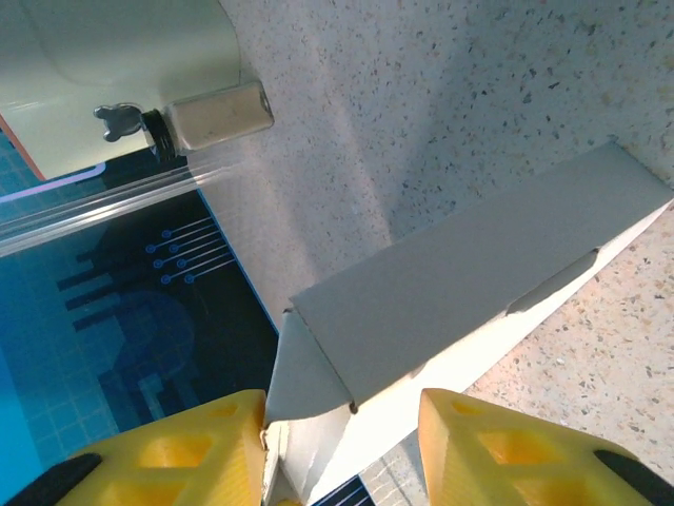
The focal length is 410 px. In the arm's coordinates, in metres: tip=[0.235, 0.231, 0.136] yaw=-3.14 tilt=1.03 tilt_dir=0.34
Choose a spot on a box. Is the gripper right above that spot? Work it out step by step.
Box: pixel (427, 313)
Going straight down, the gripper lands at: (344, 410)
Gap right in the image ~ -0.004 m
Gap up in the image ~ 0.013 m
Image right, in the arm's axes = (cos(yaw), sin(yaw)) = (cos(-3.14), sin(-3.14)) = (-1.000, -0.002)
Image up, in the arm's axes = (-sin(yaw), cos(yaw)) = (0.002, -1.000)
Move = gap right * image right + gap up * image up = -0.004 * (-1.000, -0.002) + 0.013 * (0.002, -1.000) = (0.004, -0.013) m
New position = tip + move = (0.235, 0.231) + (0.004, -0.013) = (0.239, 0.218) m
Distance to move = sqrt(0.004**2 + (-0.013)**2) = 0.014 m
Lined up (within 0.02 m)? 0.014 < 0.02, so yes
